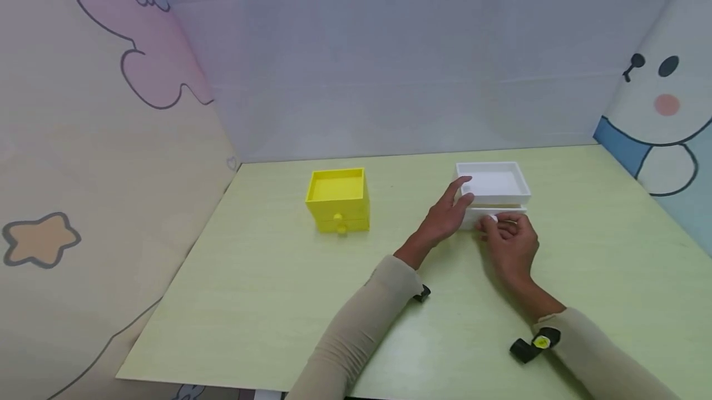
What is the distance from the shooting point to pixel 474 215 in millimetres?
517

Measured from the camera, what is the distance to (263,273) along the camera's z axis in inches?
21.42

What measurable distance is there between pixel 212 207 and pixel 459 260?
60.7 centimetres

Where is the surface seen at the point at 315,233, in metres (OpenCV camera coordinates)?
(-0.096, 0.084, 0.600)

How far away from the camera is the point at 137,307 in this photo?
0.490 metres

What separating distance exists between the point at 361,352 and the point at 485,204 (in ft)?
1.063

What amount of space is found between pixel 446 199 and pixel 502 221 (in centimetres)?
10.8

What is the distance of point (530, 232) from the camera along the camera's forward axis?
0.429m

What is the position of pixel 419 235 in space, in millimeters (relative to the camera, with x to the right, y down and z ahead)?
(101, 64, 433)

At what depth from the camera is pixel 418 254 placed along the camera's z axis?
419 mm

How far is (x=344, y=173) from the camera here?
0.548m

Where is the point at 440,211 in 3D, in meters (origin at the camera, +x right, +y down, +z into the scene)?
(0.142, 0.021, 0.451)

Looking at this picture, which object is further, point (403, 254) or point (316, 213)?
point (316, 213)

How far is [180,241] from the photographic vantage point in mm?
573

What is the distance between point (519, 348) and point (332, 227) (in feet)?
1.230

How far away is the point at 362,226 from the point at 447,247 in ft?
0.590

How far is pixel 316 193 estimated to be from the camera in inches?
20.50

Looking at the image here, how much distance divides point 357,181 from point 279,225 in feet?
0.761

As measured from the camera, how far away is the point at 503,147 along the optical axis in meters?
0.675
